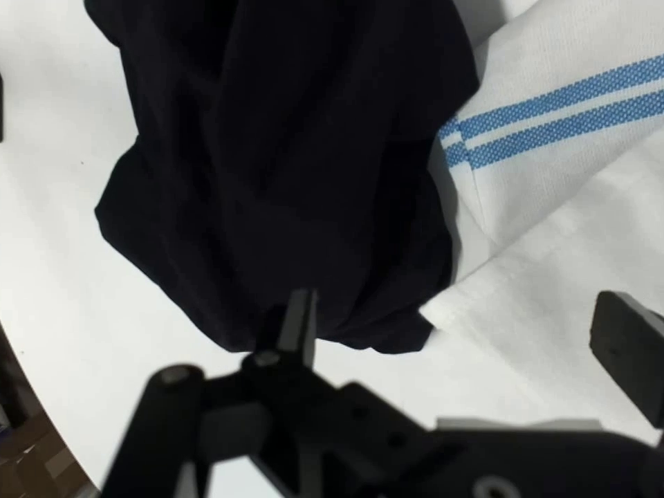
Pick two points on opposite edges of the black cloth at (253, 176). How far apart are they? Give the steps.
True span: about 18.9 cm
Opposite edges: (111, 176), (429, 176)
Span in the image = 429 - 111 = 318 px
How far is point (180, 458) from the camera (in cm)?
8.6
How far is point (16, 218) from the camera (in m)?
0.532
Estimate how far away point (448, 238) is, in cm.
30.2
